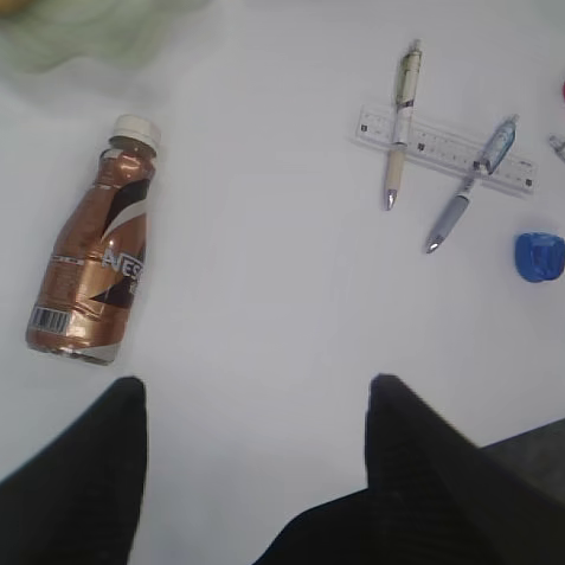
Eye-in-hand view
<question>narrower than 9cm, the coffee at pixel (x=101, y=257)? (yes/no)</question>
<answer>Yes</answer>
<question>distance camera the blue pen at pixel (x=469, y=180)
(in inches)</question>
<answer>~19.0in</answer>
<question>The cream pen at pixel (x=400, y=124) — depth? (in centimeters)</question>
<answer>~47.1cm</answer>
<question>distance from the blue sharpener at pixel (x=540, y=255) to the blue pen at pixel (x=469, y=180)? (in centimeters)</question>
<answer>~8.1cm</answer>
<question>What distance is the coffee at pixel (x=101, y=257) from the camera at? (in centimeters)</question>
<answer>~35.6cm</answer>
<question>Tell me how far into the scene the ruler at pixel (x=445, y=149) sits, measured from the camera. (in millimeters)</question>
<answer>~478mm</answer>
